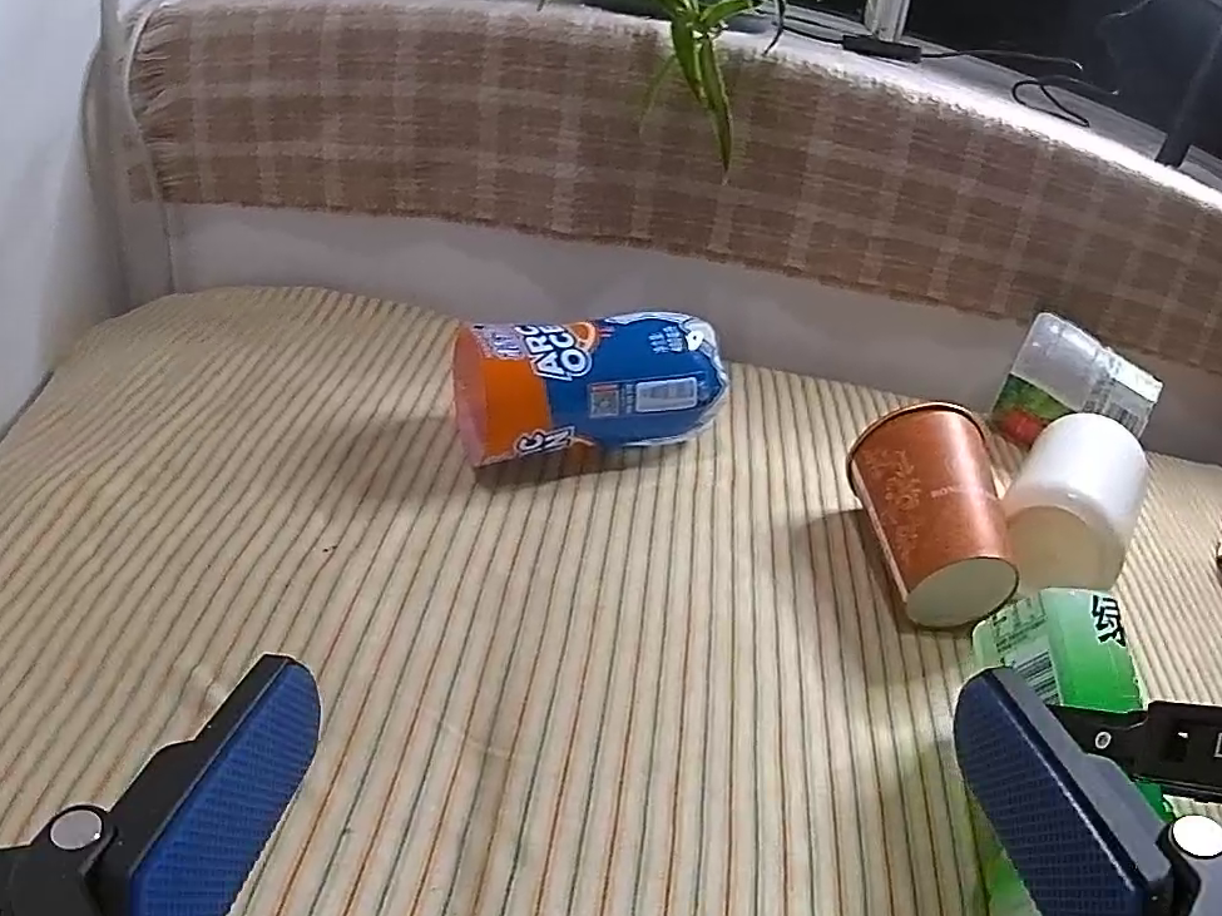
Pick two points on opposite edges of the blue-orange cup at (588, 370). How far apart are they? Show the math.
Physical size ≈ 5.7 cm
Edge pixels: (586, 321), (593, 447)
Size in the image = √((593 - 586)² + (447 - 321)²) = 126 px
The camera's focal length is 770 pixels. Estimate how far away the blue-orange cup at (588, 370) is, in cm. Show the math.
Distance from the camera = focal length × physical size / size in the image = 770 × 5.7 / 126 = 34.8 cm
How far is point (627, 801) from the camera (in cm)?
22.9
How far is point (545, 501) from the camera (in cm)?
34.2
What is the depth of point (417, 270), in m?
0.467
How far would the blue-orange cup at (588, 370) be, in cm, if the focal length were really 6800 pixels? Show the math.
Distance from the camera = focal length × physical size / size in the image = 6800 × 5.7 / 126 = 307.6 cm
